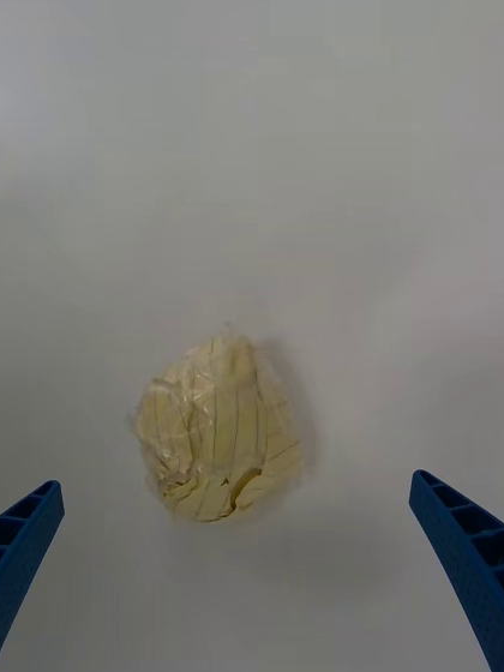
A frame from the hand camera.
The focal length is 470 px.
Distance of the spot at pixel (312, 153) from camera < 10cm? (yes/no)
no

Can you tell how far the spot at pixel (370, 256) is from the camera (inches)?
The estimated depth of the spot at pixel (370, 256) from the camera is 8.9in.

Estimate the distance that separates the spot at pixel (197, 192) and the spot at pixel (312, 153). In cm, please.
Measured point to point, the spot at pixel (197, 192) and the spot at pixel (312, 153) are 6.1cm apart.

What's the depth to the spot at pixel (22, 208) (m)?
Seen from the camera, the spot at pixel (22, 208) lies at a depth of 0.248m.

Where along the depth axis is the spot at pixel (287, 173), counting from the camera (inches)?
In camera coordinates, the spot at pixel (287, 173) has a depth of 9.4in.

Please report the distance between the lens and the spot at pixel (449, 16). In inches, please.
The depth of the spot at pixel (449, 16) is 9.7in.

